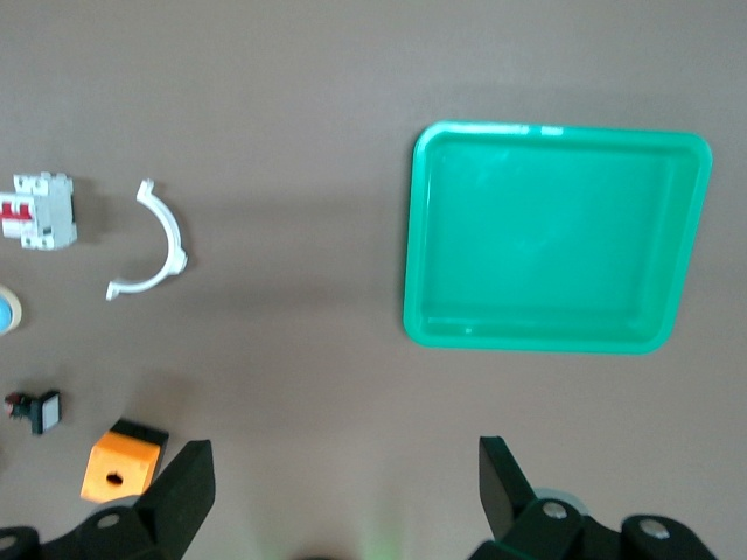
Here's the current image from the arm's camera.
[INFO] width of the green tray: 0.327 metres
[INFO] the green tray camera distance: 0.548 metres
